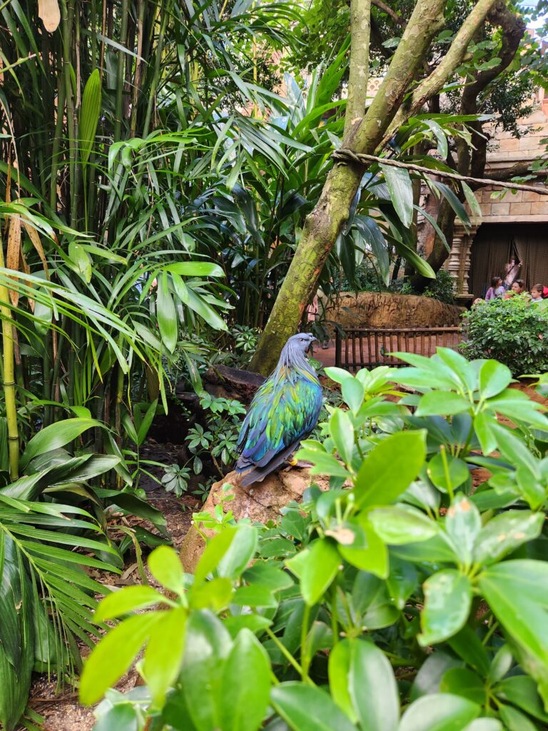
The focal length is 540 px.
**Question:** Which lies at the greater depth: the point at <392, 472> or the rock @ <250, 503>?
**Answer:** The rock @ <250, 503>.

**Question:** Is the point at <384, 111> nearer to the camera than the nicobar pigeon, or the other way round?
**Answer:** The nicobar pigeon.

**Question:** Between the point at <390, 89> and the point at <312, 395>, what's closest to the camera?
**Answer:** The point at <312, 395>.

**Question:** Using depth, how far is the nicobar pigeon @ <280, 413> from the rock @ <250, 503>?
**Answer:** 18.9 cm.

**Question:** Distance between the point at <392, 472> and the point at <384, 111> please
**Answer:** 119.5 cm.

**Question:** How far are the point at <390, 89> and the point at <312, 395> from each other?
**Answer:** 79.0 cm.

